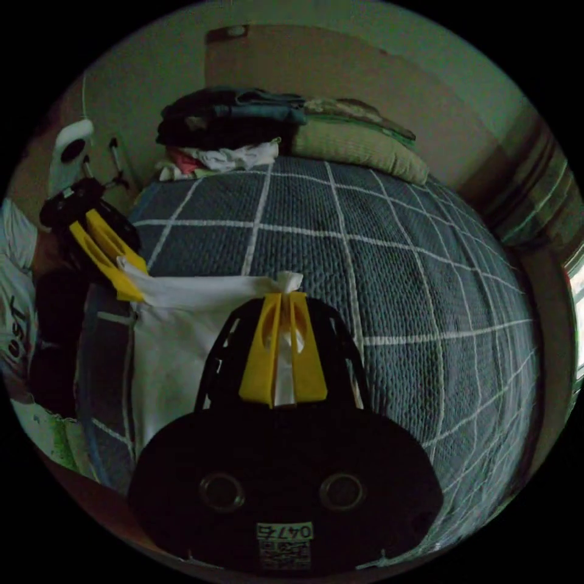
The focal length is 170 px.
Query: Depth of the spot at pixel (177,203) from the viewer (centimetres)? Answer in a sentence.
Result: From where the picture was taken, the spot at pixel (177,203) is about 26.6 cm away.
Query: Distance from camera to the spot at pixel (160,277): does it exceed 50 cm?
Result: no
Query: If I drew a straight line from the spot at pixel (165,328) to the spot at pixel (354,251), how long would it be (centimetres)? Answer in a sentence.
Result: The straight-line distance between the spot at pixel (165,328) and the spot at pixel (354,251) is 31.0 cm.
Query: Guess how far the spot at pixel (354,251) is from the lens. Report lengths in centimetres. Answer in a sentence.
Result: The spot at pixel (354,251) is at a depth of 27.9 cm.
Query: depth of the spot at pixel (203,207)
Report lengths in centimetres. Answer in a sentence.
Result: The camera's distance to the spot at pixel (203,207) comes out to 27.0 cm.
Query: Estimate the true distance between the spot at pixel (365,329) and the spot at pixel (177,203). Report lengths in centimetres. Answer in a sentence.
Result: A string stretched from the spot at pixel (365,329) to the spot at pixel (177,203) would measure 40.3 cm.
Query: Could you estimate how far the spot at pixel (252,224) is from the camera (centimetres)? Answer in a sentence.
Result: The estimated depth of the spot at pixel (252,224) from the camera is 27.0 cm.
